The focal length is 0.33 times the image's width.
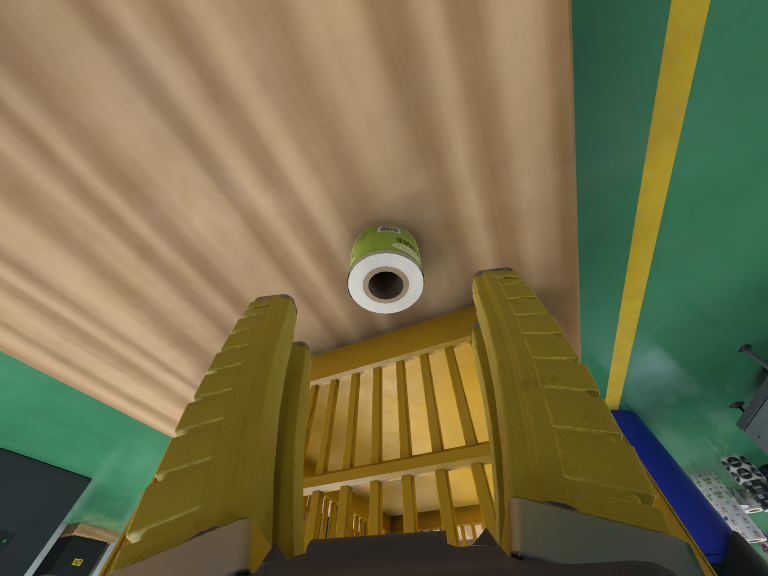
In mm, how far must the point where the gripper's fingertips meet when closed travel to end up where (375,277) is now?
88

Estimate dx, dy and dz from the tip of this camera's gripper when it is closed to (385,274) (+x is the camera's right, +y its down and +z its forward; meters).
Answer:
(0.000, -0.029, 0.093)

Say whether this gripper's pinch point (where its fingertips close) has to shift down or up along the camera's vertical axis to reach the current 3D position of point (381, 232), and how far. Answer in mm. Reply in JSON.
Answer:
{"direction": "up", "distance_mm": 60}

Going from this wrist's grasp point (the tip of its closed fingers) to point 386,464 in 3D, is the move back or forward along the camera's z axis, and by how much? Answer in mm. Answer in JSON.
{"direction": "forward", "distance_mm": 51}

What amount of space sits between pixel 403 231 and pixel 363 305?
6.6cm

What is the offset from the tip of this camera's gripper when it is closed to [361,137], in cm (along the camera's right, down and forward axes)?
(-1.6, -11.8, 4.0)

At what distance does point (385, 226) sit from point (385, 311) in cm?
6.6

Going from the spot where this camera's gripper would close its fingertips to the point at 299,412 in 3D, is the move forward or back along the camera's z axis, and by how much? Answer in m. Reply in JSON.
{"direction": "back", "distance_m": 0.030}

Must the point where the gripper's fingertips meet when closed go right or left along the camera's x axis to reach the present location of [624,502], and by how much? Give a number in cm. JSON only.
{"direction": "right", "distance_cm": 4.0}

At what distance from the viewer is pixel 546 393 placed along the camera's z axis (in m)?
0.069

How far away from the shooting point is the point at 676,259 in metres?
1.095

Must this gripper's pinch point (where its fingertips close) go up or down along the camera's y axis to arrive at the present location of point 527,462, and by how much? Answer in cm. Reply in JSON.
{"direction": "down", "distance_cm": 1.8}

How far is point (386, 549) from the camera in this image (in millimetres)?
47

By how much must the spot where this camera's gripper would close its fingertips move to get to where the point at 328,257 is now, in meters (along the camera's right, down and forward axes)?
(-0.049, -0.044, 0.096)

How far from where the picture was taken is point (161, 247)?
0.235 metres

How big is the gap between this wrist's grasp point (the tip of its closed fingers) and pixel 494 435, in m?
0.071

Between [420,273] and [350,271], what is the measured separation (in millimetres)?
50

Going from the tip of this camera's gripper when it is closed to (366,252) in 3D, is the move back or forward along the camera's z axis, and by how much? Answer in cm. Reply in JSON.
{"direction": "forward", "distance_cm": 4.8}

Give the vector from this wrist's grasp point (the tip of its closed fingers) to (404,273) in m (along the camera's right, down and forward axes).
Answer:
(0.013, -0.028, 0.052)

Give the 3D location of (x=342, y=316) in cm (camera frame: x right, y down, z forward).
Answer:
(-4.2, 2.9, 28.4)
